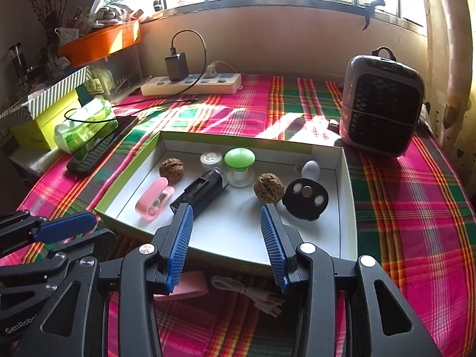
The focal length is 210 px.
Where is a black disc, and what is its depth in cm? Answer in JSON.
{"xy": [305, 198], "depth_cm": 18.8}
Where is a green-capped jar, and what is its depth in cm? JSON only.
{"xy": [239, 158], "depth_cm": 22.3}
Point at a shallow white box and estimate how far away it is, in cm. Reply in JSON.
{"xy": [349, 200], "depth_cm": 16.3}
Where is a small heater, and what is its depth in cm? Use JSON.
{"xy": [381, 109], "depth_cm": 20.0}
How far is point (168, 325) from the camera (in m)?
0.123
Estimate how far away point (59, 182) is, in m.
0.272
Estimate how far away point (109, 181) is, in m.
0.263
